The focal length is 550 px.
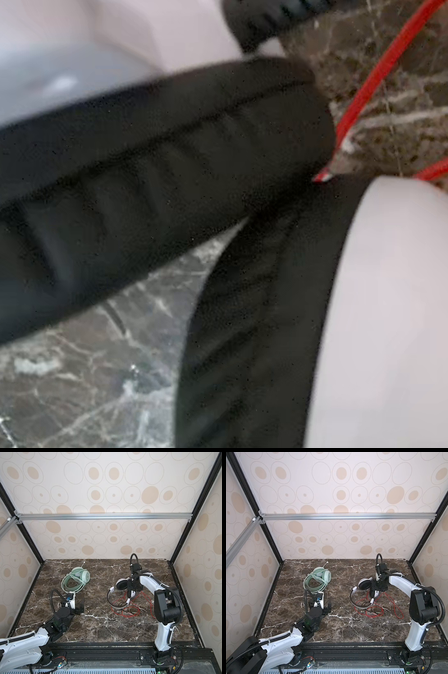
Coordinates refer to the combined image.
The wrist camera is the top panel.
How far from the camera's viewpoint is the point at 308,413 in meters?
0.066

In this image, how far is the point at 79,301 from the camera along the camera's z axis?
73 millimetres

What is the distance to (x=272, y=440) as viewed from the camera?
0.067 metres

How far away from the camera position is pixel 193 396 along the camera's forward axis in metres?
0.075

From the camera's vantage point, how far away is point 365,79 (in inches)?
5.42

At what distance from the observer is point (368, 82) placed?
0.137m

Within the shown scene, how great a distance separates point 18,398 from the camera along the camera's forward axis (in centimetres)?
21.1

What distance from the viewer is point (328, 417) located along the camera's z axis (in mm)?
65

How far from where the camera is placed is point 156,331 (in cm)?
18.4
